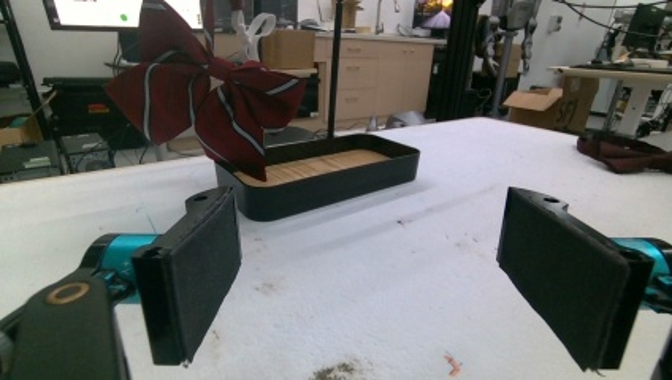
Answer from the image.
Which is at less depth: the black tray @ <333, 190> or point <260, 295>? Answer in a sentence.

Of the two, the black tray @ <333, 190> and point <260, 295>, the one nearest the camera is point <260, 295>.

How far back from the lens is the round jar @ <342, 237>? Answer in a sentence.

I can't tell, because I don't see any round jar.

